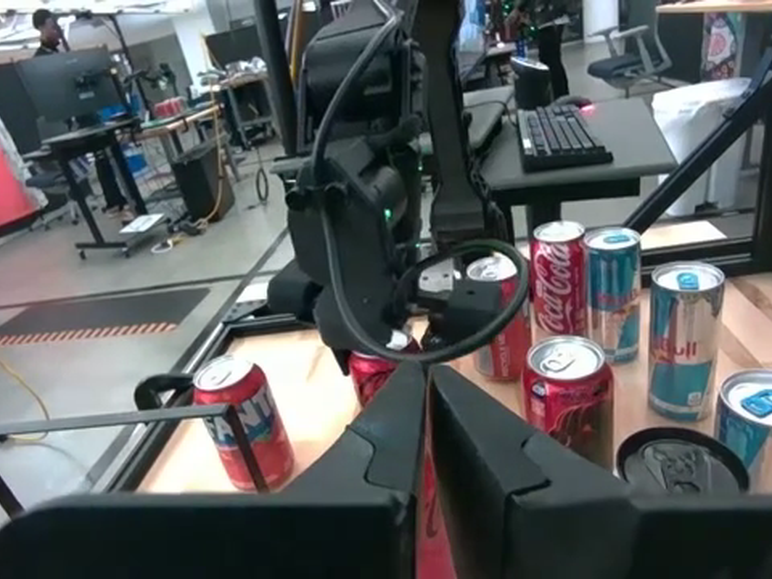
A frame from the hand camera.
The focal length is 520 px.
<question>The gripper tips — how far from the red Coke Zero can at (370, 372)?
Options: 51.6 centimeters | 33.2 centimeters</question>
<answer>33.2 centimeters</answer>
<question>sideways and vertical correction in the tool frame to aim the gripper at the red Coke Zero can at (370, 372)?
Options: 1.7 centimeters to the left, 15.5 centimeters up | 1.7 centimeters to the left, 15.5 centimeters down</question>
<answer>1.7 centimeters to the left, 15.5 centimeters down</answer>
